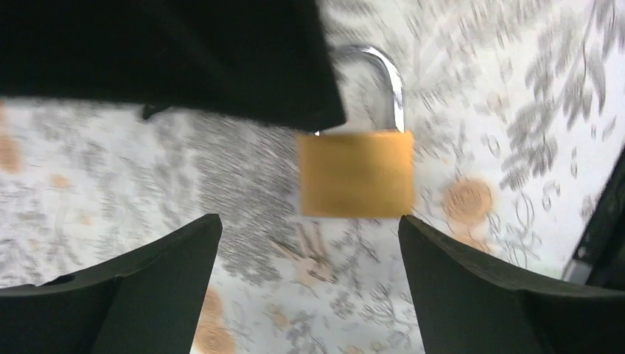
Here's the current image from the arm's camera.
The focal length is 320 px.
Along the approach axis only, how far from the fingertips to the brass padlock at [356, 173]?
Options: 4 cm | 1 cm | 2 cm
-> 4 cm
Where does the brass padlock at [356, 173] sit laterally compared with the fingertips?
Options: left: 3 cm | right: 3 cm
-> right: 3 cm
